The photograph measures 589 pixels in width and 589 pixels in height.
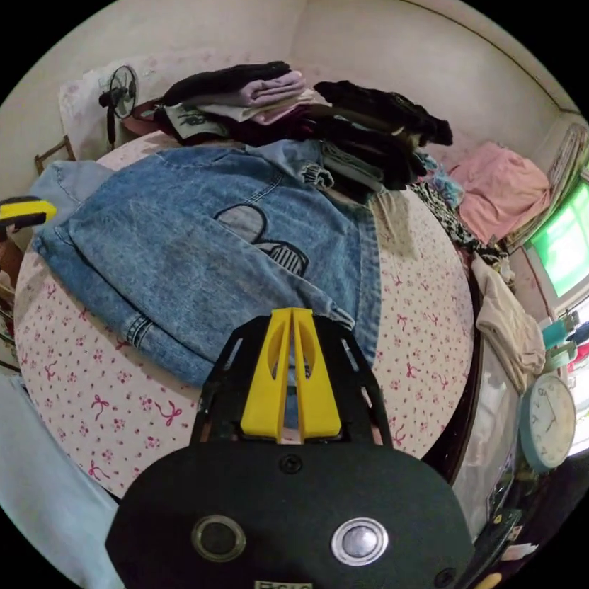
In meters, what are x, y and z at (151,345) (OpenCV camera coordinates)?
(-0.159, 0.054, 0.179)

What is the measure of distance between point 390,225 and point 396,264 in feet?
0.508

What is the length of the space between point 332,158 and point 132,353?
2.025ft

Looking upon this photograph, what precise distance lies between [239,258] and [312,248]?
0.478ft

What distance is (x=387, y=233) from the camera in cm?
48.1

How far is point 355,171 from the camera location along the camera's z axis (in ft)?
1.560

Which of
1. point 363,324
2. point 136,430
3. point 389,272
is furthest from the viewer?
point 389,272

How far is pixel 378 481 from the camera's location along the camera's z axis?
0.116 ft

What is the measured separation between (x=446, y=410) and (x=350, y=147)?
2.118 feet

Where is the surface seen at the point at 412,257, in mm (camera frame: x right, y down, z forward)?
(308, -102, 465)

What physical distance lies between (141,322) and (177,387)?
9.0cm

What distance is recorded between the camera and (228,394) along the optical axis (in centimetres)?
6.6

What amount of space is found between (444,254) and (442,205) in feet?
2.545

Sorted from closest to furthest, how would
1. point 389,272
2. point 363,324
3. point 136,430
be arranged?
point 136,430 < point 363,324 < point 389,272

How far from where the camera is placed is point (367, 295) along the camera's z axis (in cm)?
33.1

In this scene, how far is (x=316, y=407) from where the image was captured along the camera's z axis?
0.063 meters

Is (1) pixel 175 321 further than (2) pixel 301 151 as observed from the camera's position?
No

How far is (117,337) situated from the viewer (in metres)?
0.205

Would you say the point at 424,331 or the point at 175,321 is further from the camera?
the point at 424,331

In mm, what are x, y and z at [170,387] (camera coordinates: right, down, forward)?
(-153, 112, 198)

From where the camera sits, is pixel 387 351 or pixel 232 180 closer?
pixel 387 351

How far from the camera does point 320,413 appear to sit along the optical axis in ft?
0.200

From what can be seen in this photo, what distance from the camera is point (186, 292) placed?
0.768ft
